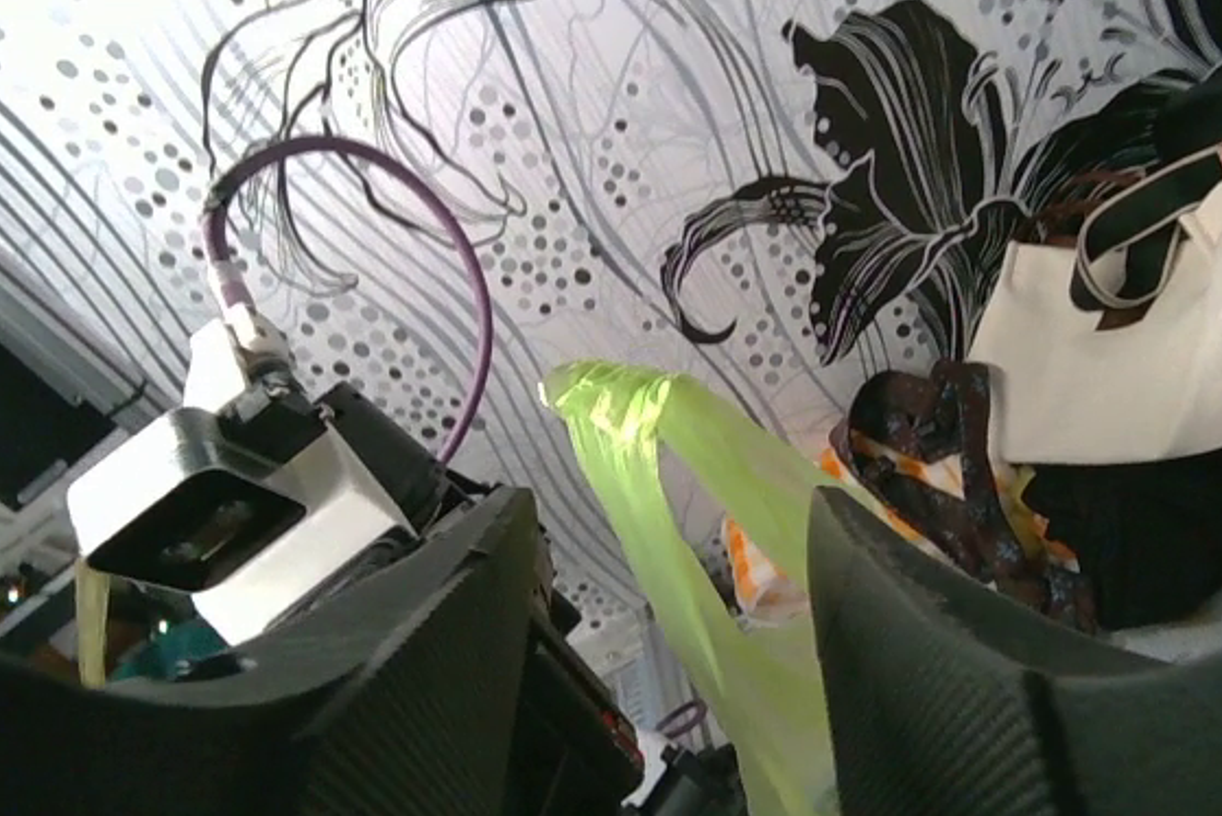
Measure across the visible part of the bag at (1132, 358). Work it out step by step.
Actual size ~ 21.8 cm
Endpoints: (1132, 189), (1132, 460)
Apparent size = 460 - 189 = 271 px
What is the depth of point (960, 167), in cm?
78.6
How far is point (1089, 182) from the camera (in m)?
0.775
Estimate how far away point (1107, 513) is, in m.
0.676
